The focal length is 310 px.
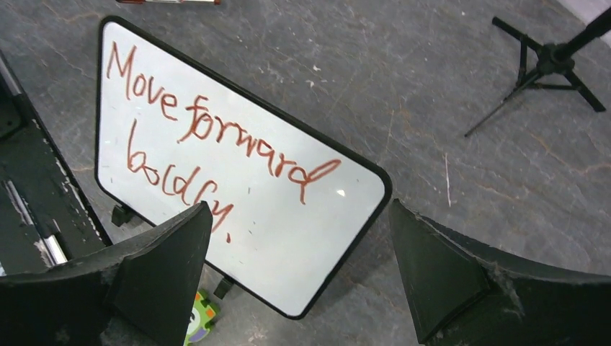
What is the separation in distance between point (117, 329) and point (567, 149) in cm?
51.2

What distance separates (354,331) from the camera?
1.177ft

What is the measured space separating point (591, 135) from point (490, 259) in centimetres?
47.0

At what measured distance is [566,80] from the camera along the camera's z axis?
1.323 feet

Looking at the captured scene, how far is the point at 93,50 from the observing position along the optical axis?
45.3cm

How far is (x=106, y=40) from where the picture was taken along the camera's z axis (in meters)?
0.284

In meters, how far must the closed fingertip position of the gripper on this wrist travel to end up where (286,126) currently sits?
0.115

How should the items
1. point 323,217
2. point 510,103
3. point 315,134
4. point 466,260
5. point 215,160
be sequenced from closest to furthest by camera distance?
point 466,260
point 315,134
point 323,217
point 215,160
point 510,103

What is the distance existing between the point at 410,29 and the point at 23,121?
0.556 metres

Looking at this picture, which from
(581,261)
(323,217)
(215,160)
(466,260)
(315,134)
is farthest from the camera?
(581,261)

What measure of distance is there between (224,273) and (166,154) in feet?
0.481

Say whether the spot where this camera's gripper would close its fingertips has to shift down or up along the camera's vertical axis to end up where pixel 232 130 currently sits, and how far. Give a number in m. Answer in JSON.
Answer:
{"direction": "up", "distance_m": 0.055}

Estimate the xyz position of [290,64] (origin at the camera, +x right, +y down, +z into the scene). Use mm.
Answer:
(-20, -154, 439)

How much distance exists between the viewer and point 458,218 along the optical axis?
0.385 m

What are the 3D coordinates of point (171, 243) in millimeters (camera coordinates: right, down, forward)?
(-44, 23, 102)

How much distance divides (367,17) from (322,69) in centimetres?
10.7

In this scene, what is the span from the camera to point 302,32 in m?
0.450

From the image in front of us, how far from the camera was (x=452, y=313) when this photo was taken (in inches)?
3.37

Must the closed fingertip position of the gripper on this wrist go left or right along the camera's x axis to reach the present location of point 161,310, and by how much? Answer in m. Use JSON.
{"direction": "left", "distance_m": 0.042}

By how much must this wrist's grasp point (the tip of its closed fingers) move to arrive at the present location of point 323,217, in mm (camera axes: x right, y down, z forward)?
(18, 21, 121)

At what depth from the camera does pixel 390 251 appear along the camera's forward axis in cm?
37.8

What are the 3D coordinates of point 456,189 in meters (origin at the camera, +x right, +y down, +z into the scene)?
(0.193, 0.020, 0.393)

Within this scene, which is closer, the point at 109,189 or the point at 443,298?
the point at 443,298

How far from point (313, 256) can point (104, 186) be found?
273 mm

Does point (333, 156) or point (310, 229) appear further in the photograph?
point (310, 229)

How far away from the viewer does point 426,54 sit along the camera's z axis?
0.437 metres
